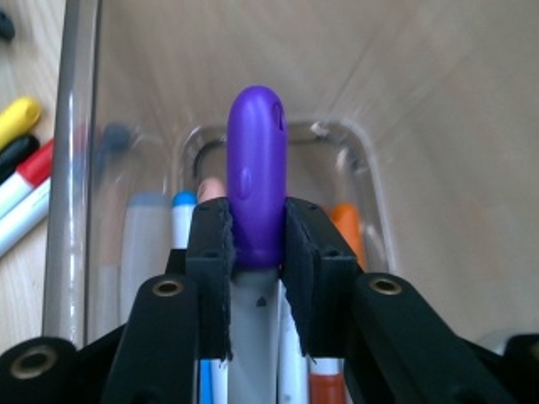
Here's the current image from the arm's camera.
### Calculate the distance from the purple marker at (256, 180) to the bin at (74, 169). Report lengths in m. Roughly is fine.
Roughly 0.05 m.

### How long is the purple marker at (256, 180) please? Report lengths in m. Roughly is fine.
Roughly 0.05 m.

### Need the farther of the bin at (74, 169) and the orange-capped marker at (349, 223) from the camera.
The orange-capped marker.

